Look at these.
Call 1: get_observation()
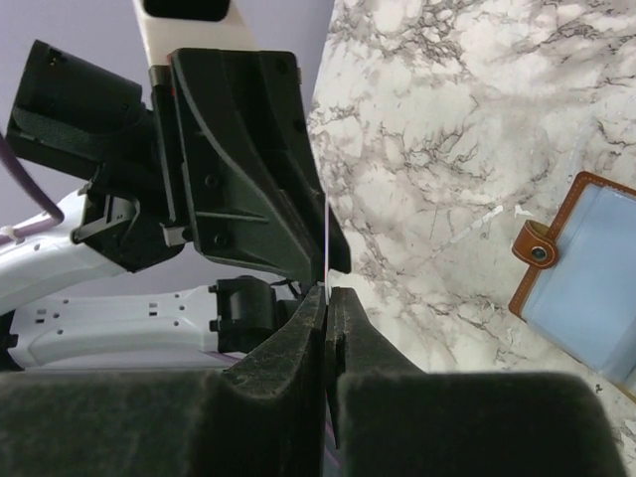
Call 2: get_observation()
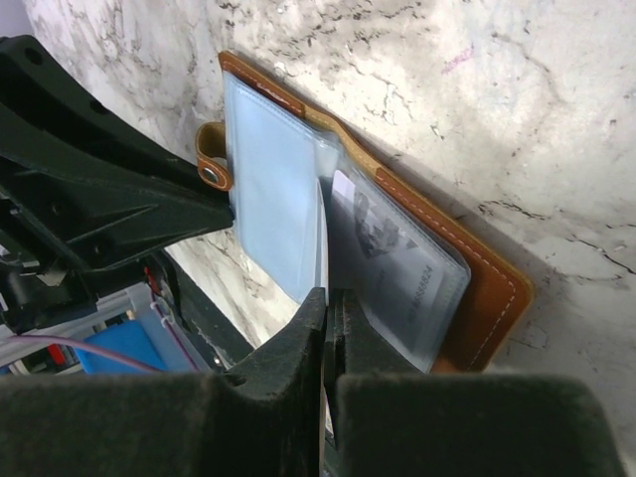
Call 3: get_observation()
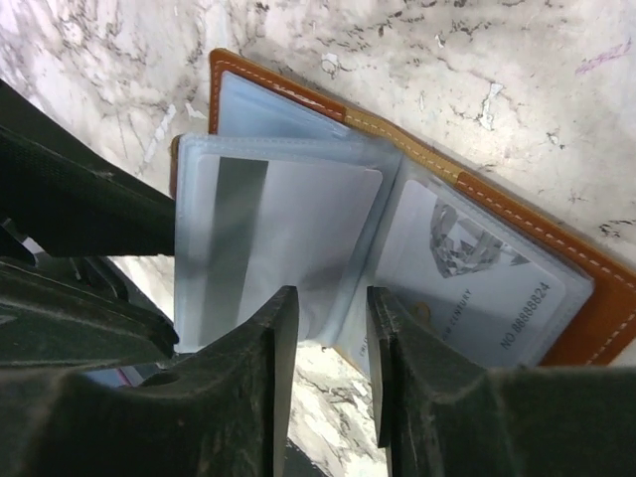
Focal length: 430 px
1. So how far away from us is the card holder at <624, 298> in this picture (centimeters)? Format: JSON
{"result_cm": 9.5}
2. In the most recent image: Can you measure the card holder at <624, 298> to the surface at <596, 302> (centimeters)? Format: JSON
{"result_cm": 0.6}
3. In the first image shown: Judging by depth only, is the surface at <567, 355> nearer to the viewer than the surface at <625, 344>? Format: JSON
{"result": false}
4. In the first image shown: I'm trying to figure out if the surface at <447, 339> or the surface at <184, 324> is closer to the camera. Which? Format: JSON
{"result": "surface at <447, 339>"}
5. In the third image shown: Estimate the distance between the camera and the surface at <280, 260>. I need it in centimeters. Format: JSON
{"result_cm": 14.3}
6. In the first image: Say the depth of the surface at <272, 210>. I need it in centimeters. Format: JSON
{"result_cm": 18.6}
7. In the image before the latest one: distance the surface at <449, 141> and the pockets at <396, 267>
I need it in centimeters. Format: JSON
{"result_cm": 4.2}
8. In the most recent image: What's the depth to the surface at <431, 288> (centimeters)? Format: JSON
{"result_cm": 12.7}
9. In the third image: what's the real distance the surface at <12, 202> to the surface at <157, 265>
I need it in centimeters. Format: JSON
{"result_cm": 18.8}
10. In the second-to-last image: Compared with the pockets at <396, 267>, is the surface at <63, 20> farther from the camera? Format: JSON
{"result": true}
